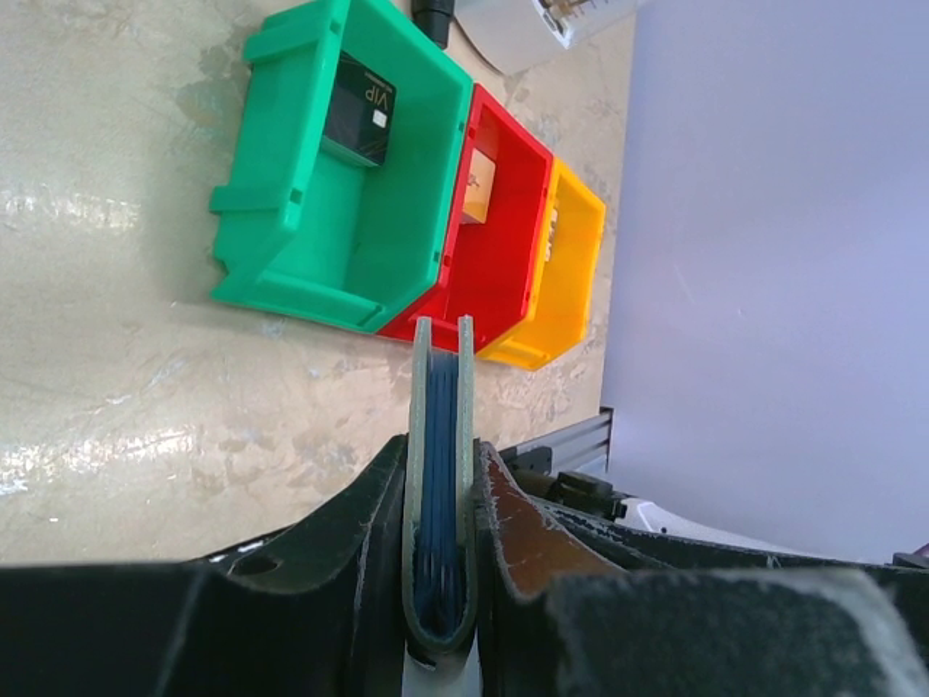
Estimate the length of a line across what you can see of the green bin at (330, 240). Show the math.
Physical size ~ 13.1 cm
Edge pixels: (240, 136), (454, 183)
Size in the image = sqrt((454 - 240)**2 + (183 - 136)**2) = 219 px
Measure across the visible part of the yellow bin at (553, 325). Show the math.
Physical size ~ 18.3 cm
Edge pixels: (522, 367), (591, 192)
Size in the image = sqrt((591 - 522)**2 + (367 - 192)**2) = 188 px
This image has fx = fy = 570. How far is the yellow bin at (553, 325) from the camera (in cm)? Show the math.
Depth = focal length * physical size / size in the image = 570 * 18.3 / 188 = 55.5 cm
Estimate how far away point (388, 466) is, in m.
0.117
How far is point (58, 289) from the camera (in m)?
0.268
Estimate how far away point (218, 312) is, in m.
0.335
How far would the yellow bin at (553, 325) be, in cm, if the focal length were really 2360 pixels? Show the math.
Depth = focal length * physical size / size in the image = 2360 * 18.3 / 188 = 229.7 cm
